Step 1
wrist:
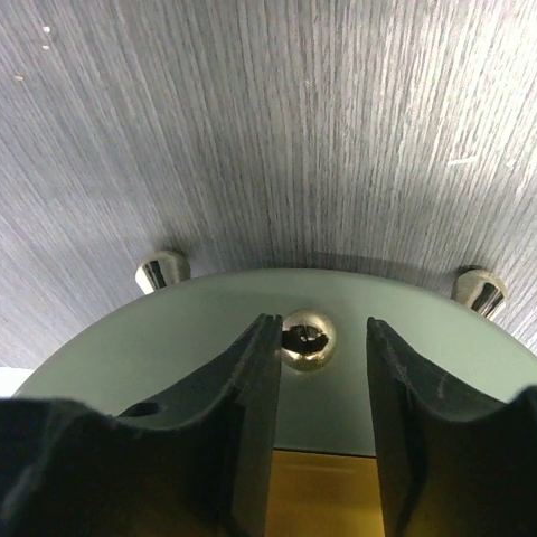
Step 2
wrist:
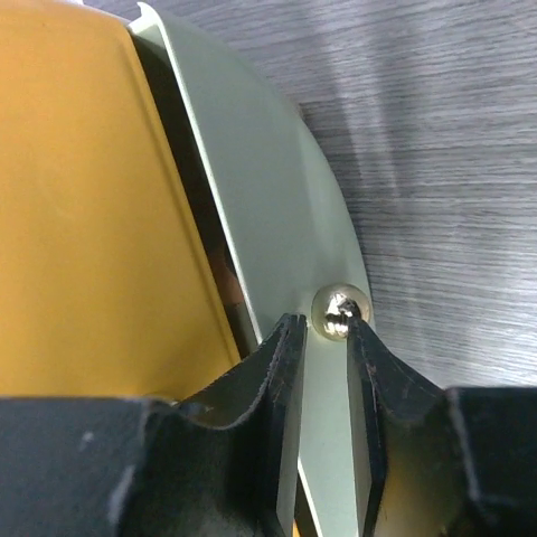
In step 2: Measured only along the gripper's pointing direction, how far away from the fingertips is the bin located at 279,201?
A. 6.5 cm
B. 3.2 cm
B. 3.2 cm
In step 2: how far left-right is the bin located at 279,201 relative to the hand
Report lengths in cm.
left: 1.5 cm
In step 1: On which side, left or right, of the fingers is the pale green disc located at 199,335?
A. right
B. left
B. left
